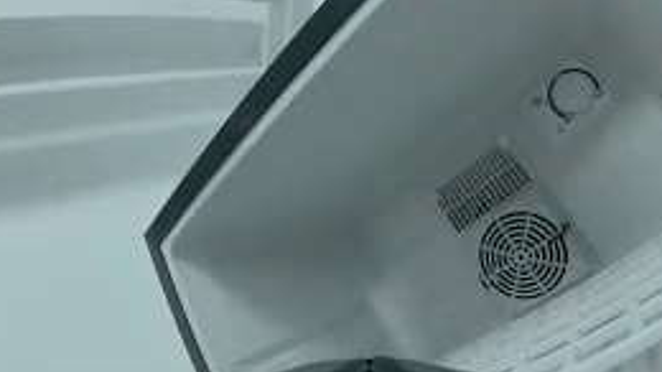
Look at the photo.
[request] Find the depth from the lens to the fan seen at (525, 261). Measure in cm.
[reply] 33.7 cm.
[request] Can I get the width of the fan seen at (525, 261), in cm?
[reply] Looks like 8.5 cm.
